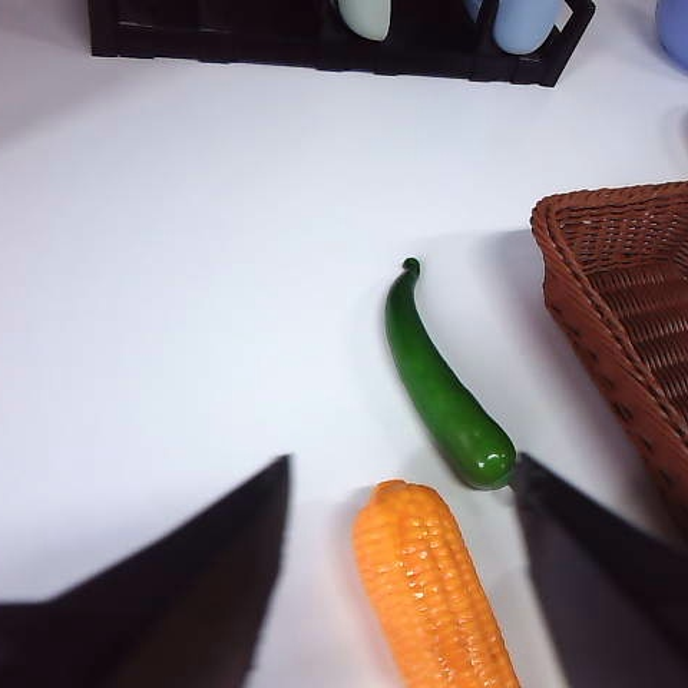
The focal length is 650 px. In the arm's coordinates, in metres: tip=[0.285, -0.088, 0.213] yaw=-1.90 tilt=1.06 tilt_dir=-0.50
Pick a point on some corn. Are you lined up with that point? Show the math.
Corn: at (429, 588)
Spot straight below the gripper: (275, 682)
Error right in the picture ≈ 0.053 m
Error up in the picture ≈ 0.028 m
Picture right, in the arm's axes = (cos(yaw), sin(yaw)) = (cos(-1.90), sin(-1.90)) = (-0.323, -0.946)
Picture up, in the arm's axes = (-sin(yaw), cos(yaw)) = (0.946, -0.323)
Move = error right × picture right + error up × picture up = 0.053 × (-0.323, -0.946) + 0.028 × (0.946, -0.323) = (0.009, -0.059) m
Target = tip + move = (0.285, -0.088) + (0.009, -0.059) = (0.294, -0.147) m
Distance to move = √(0.009² + (-0.059)²) = 0.060 m
Lined up (within 0.02 m)? 0.060 ≥ 0.02, so no
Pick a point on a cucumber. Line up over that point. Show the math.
Cucumber: at (442, 387)
Spot straight below the gripper: (275, 682)
Error right in the picture ≈ 0.069 m
Error up in the picture ≈ 0.140 m
Picture right, in the arm's axes = (cos(yaw), sin(yaw)) = (cos(-1.90), sin(-1.90)) = (-0.323, -0.946)
Picture up, in the arm's axes = (-sin(yaw), cos(yaw)) = (0.946, -0.323)
Move = error right × picture right + error up × picture up = 0.069 × (-0.323, -0.946) + 0.140 × (0.946, -0.323) = (0.110, -0.110) m
Target = tip + move = (0.285, -0.088) + (0.110, -0.110) = (0.395, -0.198) m
Distance to move = √(0.110² + (-0.110)²) = 0.156 m
Lined up before moving (within 0.02 m)? 0.156 ≥ 0.02, so no
